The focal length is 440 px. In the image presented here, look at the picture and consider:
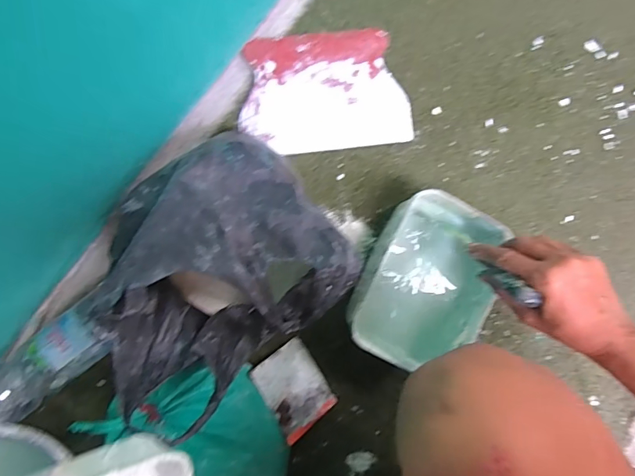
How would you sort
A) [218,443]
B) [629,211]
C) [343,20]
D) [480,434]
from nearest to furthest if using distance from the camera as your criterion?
[480,434] → [218,443] → [343,20] → [629,211]

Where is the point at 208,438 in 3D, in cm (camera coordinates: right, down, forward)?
(-11.6, 21.2, 46.3)

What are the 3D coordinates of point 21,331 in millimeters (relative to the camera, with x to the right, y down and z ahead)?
(-349, 110, 516)

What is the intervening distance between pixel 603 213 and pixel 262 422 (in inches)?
21.01

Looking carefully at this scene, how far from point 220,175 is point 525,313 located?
0.325 meters

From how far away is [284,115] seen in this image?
55.6 centimetres

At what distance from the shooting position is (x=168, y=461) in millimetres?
282

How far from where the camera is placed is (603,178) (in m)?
0.605

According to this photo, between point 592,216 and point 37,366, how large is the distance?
0.716 metres

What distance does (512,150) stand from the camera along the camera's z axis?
0.593m

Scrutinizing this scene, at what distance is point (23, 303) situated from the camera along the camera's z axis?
1.503 ft

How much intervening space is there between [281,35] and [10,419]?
21.52 inches

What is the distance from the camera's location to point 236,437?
0.485m

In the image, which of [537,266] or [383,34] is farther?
[383,34]

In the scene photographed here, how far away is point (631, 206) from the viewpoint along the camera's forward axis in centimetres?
61.2

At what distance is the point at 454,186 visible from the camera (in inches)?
22.85

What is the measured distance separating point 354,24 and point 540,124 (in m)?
0.285

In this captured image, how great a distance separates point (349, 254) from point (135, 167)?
263 mm

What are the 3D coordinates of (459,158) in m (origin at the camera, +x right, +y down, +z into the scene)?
(0.188, -0.106, 0.579)

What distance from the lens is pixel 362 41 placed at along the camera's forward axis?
0.554 meters

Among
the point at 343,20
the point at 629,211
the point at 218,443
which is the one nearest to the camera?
the point at 218,443

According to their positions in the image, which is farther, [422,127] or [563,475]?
[422,127]

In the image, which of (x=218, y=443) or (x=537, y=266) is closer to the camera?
(x=537, y=266)
